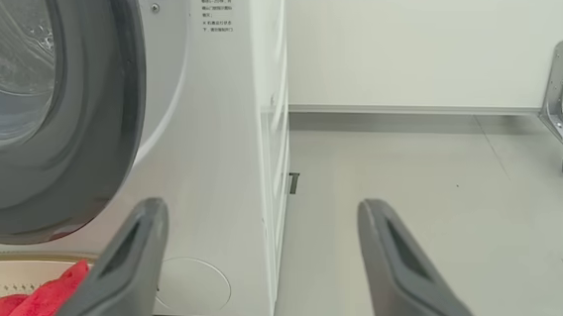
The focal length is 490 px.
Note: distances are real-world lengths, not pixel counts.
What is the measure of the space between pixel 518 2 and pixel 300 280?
2.357 feet

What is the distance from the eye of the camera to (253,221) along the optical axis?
0.560 m

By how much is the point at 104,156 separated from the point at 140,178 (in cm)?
9.6

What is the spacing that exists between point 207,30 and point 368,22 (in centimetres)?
67.8

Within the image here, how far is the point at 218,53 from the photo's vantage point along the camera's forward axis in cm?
46.9

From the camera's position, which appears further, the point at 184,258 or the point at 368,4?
the point at 368,4

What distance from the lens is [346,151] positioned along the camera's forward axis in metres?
1.133

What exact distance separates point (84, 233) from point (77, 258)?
35 mm

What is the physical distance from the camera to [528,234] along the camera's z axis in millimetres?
842

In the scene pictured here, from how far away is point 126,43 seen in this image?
39.2 centimetres

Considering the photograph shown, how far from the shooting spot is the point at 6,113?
0.529 metres

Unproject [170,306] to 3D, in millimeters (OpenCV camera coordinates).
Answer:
(-151, 202, 636)

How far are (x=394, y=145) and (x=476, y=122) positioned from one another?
240 mm

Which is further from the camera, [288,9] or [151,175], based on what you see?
[288,9]

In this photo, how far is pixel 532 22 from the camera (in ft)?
3.420

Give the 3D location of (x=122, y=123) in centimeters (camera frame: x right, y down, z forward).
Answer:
(-14.1, -3.1, 42.4)

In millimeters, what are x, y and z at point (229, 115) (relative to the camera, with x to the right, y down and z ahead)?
(-54, -43, 498)

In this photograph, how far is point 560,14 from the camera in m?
1.030

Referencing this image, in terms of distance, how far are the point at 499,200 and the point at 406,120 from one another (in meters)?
0.384

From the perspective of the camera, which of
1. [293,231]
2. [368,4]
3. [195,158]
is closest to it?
[195,158]

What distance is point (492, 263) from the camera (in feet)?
2.556

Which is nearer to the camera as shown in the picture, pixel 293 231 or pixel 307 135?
pixel 293 231

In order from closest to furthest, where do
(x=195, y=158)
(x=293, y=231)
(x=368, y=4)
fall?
(x=195, y=158), (x=293, y=231), (x=368, y=4)
